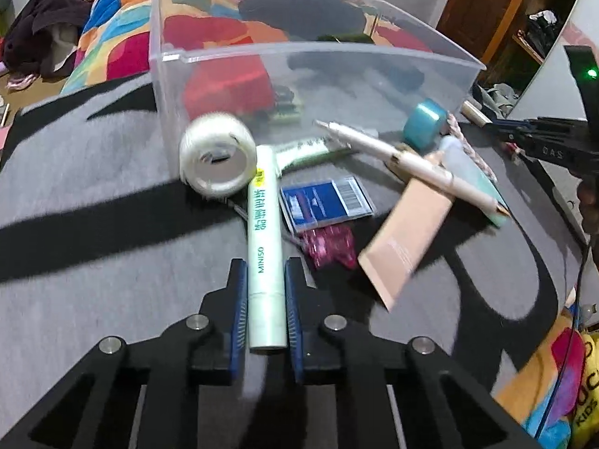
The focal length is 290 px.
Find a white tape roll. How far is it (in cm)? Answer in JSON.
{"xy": [216, 147], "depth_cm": 13.3}
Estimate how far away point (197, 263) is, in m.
0.132
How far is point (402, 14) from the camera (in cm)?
24.5
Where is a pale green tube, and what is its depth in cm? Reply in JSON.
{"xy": [266, 314], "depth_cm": 10.0}
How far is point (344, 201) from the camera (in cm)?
15.3
